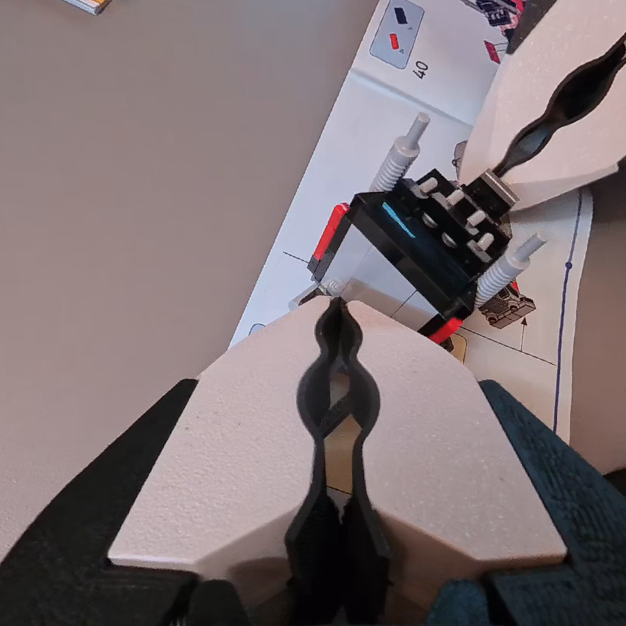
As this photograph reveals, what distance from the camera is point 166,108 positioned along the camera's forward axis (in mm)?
187

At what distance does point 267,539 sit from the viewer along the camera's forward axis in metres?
0.065

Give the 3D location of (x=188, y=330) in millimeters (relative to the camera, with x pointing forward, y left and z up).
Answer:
(153, 38, -6)

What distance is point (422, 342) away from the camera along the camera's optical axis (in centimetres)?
10.4

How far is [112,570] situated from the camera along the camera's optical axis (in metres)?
0.062

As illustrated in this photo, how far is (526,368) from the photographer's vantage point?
17.7cm

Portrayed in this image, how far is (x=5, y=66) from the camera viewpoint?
17.8 cm

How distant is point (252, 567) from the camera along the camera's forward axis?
2.54 inches

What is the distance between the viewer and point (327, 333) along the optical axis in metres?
0.117

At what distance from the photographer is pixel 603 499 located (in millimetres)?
67

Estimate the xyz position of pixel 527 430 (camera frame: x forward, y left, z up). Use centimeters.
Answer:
(8.0, -3.8, -2.1)

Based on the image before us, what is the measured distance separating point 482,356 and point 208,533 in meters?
0.135

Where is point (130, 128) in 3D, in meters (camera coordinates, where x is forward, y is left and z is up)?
(0.179, 0.064, 0.065)
